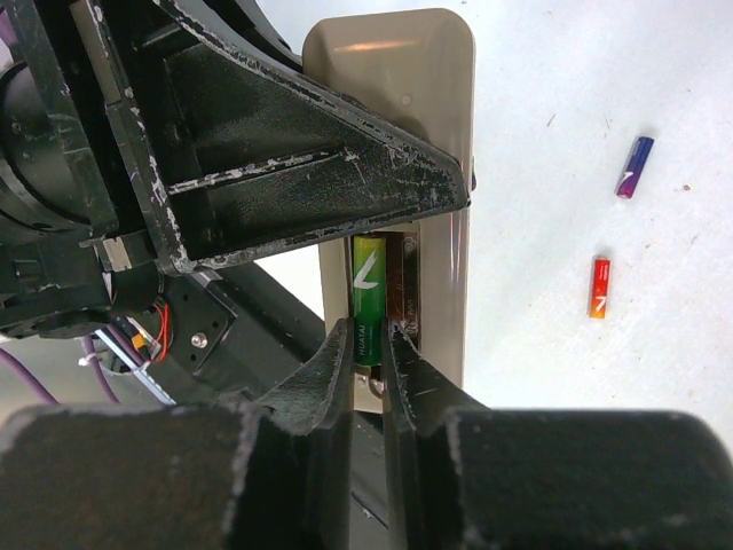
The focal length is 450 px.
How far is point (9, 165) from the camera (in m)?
0.150
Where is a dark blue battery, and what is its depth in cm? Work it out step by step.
Pixel: (643, 148)
Edges: (623, 197), (646, 137)
Apparent size = √((646 − 623)² + (197 − 137)²) = 64 px
Real size ≈ 4.4 cm
Distance = focal length × real size ÷ apparent size = 450 × 4.4 ÷ 64 = 30.9 cm
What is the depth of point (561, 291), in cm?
33.6
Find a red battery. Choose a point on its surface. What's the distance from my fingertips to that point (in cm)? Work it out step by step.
Where the fingertips would meet: at (367, 328), depth ≈ 14.9 cm
Red battery: at (601, 266), depth ≈ 32.0 cm
Ahead = object depth − fingertip depth = 32.0 − 14.9 = 17.1 cm
Right of the fingertips ≈ 16.7 cm
Down from the fingertips ≈ -2.5 cm
Distance = √(ahead² + right² + down²) = √(17.1² + 16.7² + (-2.5)²) = 24.0 cm
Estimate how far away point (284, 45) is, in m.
0.162
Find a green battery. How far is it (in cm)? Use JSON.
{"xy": [370, 246], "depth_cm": 13.8}
